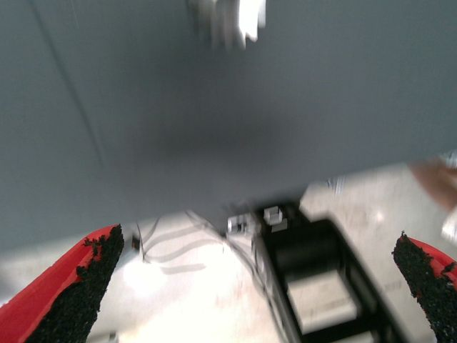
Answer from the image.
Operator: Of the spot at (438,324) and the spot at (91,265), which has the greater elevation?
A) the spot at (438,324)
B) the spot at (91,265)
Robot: A
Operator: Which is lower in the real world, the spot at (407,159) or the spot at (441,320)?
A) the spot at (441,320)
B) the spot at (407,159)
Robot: B
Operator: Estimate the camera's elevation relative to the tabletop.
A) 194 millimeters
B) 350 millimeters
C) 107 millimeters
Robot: A
